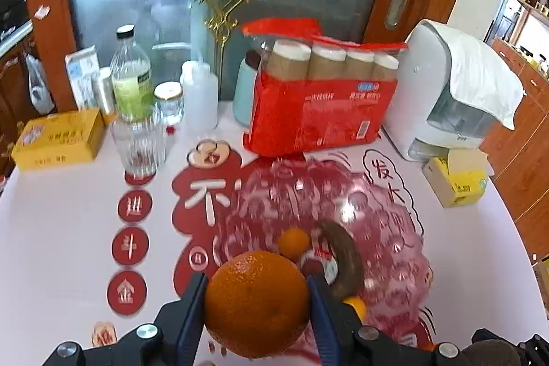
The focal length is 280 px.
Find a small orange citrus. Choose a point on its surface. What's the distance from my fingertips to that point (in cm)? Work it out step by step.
Where the fingertips would meet: pixel (252, 283), depth ≈ 13.1 cm
Small orange citrus: pixel (294, 241), depth ≈ 34.6 cm
Ahead = object depth - fingertip depth = 34.6 - 13.1 = 21.5 cm
Right of the fingertips ≈ 5.1 cm
Down from the fingertips ≈ 0.4 cm
Distance = sqrt(ahead^2 + right^2 + down^2) = sqrt(21.5^2 + 5.1^2 + 0.4^2) = 22.1 cm
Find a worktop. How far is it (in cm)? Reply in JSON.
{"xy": [43, 246], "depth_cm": 33.2}
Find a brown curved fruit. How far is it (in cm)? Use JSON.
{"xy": [340, 260], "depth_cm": 35.4}
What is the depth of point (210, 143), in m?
0.485
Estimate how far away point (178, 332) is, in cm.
7.9
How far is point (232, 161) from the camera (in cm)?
46.6
